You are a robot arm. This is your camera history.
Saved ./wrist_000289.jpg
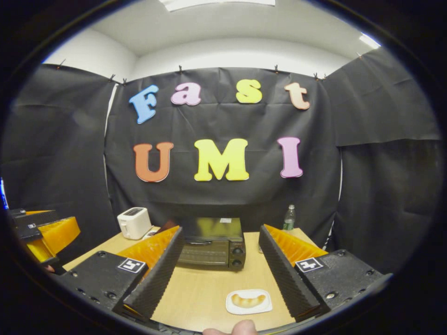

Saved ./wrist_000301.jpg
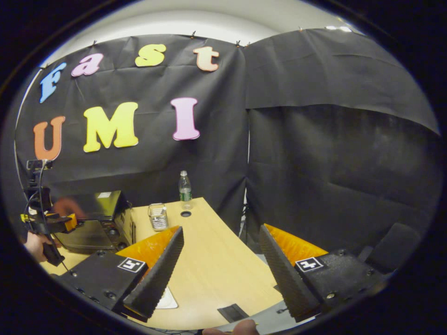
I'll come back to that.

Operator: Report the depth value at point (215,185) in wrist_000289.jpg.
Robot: 96.9cm
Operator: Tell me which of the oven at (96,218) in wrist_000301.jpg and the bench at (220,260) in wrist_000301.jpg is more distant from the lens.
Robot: the bench
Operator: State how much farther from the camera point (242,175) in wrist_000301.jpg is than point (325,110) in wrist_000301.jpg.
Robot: 60.8cm
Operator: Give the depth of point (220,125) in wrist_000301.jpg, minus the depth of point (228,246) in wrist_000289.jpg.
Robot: 57.6cm
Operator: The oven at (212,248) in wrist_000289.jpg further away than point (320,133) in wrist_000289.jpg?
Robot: no
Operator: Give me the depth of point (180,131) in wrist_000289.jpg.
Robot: 97.4cm
